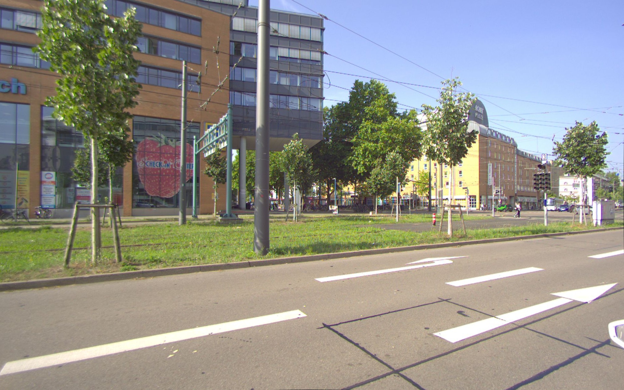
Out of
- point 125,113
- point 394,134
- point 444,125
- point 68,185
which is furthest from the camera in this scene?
point 394,134

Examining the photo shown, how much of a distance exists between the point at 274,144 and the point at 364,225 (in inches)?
1357

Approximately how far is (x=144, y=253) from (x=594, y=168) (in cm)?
2230

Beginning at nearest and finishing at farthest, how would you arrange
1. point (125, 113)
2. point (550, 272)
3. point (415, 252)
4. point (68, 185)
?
1. point (550, 272)
2. point (125, 113)
3. point (415, 252)
4. point (68, 185)

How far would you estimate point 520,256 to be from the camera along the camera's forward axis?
8.20m

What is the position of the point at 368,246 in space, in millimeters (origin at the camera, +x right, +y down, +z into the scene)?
(1482, 1300, 8821)

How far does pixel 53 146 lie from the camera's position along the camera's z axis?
31.2 m

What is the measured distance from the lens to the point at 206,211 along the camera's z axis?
123 feet

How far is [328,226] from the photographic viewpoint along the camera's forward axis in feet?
58.7

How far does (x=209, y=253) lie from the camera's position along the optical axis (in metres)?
8.43

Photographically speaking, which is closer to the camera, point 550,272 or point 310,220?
point 550,272

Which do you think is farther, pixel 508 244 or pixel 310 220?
pixel 310 220

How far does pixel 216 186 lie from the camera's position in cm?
3801

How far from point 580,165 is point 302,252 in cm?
1874

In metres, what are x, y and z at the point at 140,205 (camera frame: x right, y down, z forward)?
(-18.64, 0.85, 34.38)

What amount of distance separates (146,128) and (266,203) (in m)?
37.8

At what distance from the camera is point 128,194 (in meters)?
33.5

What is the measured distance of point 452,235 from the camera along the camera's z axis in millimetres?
10962

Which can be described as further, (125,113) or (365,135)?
(365,135)

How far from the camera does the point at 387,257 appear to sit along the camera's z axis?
7.79m

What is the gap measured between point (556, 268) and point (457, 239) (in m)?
3.67

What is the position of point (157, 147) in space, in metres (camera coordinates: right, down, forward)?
(-17.21, -5.24, 35.19)

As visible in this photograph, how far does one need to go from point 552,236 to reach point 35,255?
55.5ft
